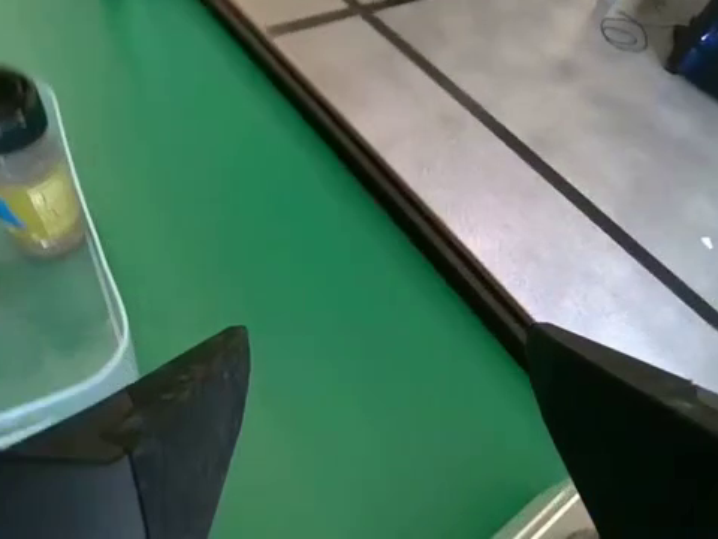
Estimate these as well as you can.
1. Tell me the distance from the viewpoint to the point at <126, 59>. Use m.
0.407 meters
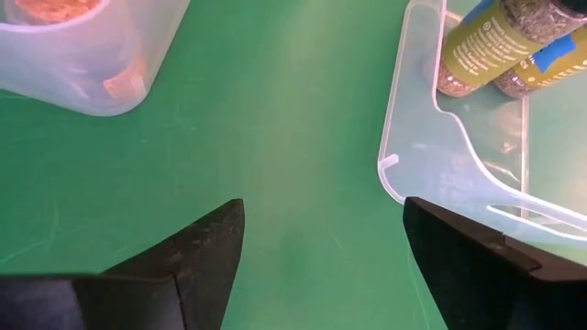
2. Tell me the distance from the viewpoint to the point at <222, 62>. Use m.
0.192 meters
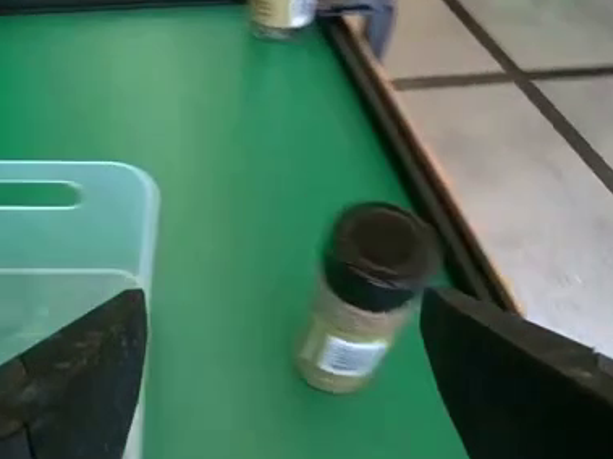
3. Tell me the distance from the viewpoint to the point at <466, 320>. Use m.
0.093 meters
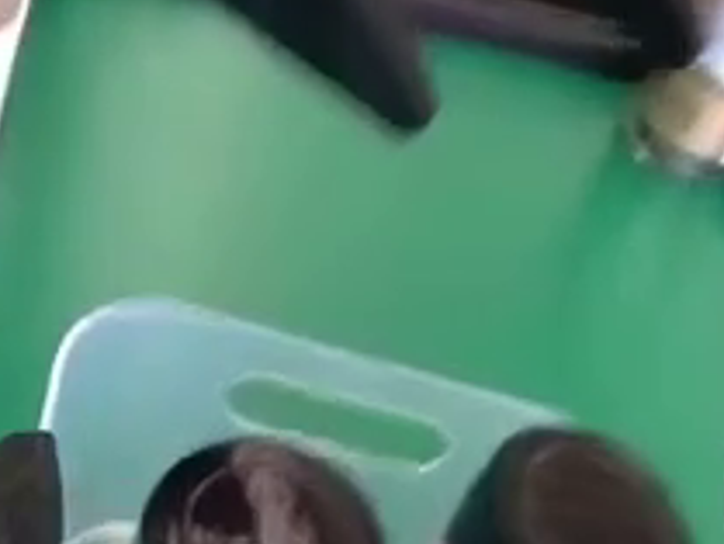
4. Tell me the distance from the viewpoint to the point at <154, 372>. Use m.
0.268 meters
